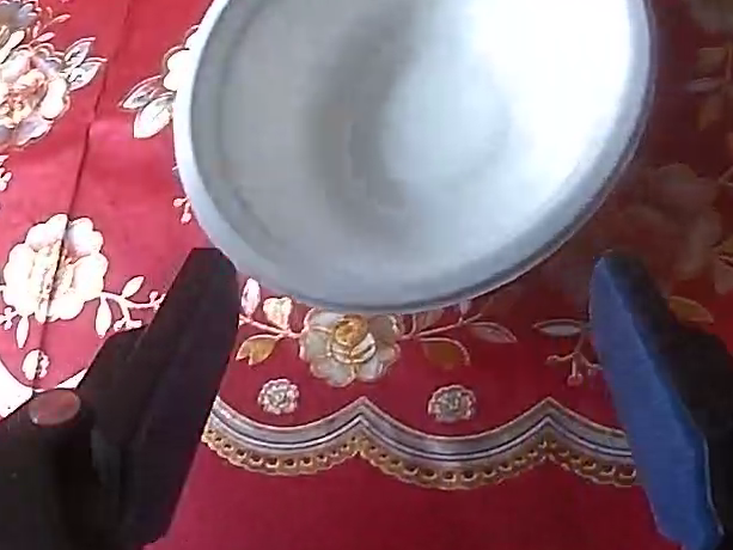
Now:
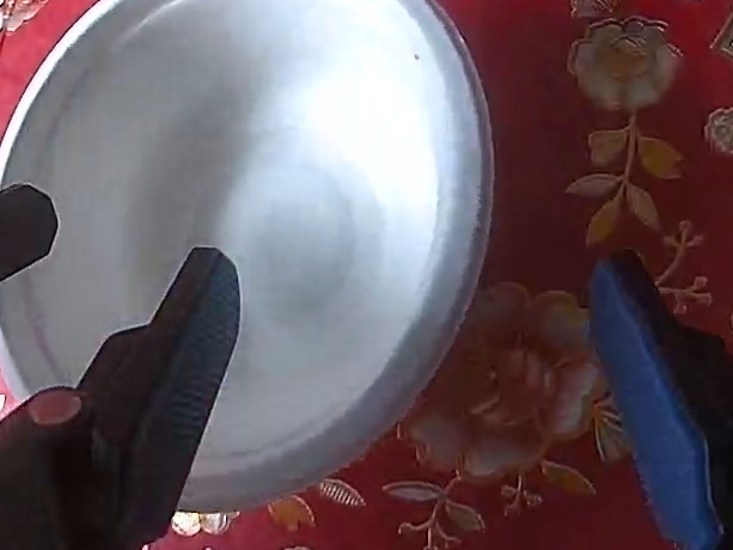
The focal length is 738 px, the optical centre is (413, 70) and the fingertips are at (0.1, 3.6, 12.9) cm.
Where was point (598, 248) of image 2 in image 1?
[708, 131]
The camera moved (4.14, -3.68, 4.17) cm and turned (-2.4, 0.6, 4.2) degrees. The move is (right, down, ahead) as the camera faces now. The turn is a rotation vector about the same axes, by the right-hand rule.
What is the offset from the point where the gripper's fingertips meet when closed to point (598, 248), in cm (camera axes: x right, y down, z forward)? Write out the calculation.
Same point in image 1: (708, 131)
Lens distortion: large, but it has little effect on this depth
Without the rotation = (708, 131) rotated by (2.4, -0.6, -4.2) degrees = (701, 78)
Parallax in y = 78 - 248 = -170 px
Pixels from centre = 78 - 70 = 8 px
Depth = (focal length · move down - pixels from centre · move ahead) / parallax = (738 · (-3.68) - 8 · 4.17) / (-170) = (-2715.84 - 33.36) / (-170) = -2749.2 / (-170) = 16.2 cm
Right of the camera ≈ 4.2 cm
Down from the camera ≈ 4.1 cm
Offset = (right, down, depth) - fingertips = (4.2, 4.1, 16.2) - (0.1, 3.6, 12.9) = (4.1, 0.5, 3.3) cm
Is that point where the fingertips would close? no
